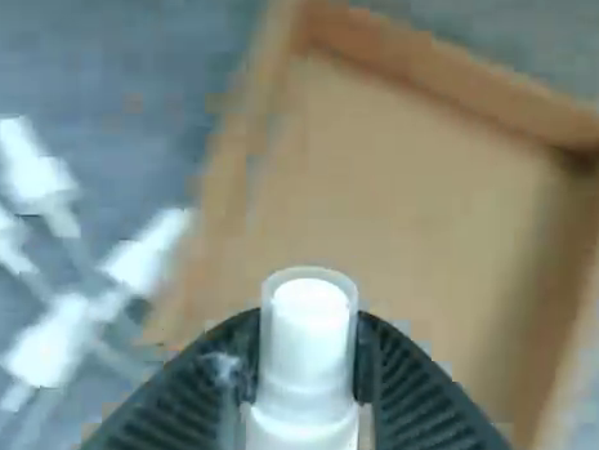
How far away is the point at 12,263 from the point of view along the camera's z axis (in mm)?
260

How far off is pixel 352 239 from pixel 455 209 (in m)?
0.048

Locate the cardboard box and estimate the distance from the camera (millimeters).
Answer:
(470, 76), 228 millimeters

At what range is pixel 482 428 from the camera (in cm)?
9.0

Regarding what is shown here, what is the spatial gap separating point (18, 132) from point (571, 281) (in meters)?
0.246

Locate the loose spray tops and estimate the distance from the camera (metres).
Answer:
[47,352], 0.245 metres

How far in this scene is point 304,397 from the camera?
11.7cm

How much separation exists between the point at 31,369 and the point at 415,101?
19.6 cm

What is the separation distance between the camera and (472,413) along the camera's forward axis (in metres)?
0.093

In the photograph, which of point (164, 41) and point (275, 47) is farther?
point (164, 41)

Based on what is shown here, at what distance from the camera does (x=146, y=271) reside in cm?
24.4

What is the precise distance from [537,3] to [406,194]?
0.109 m

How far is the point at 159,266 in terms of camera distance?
0.795ft

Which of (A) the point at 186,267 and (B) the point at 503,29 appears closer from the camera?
(A) the point at 186,267

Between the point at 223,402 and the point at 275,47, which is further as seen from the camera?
the point at 275,47

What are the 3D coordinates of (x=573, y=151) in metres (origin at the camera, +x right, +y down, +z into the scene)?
(0.123, -0.033, 0.252)

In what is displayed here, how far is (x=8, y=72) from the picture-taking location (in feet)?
0.890

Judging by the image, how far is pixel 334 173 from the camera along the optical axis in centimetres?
25.8

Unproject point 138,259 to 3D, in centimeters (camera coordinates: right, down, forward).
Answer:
(-6.6, 1.4, 24.5)
